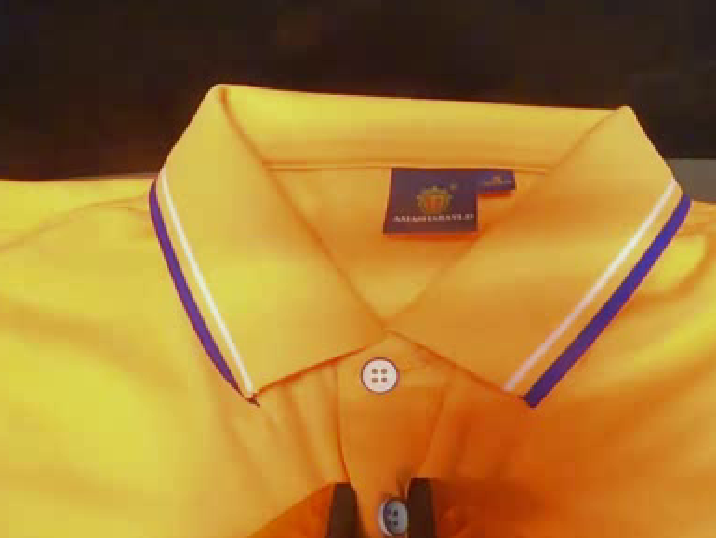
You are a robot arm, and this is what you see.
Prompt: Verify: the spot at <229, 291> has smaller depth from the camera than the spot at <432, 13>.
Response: Yes

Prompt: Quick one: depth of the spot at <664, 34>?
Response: Roughly 54.3 cm

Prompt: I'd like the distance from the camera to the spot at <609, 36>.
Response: Roughly 55.0 cm

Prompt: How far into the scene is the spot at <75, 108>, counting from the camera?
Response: Roughly 60.8 cm

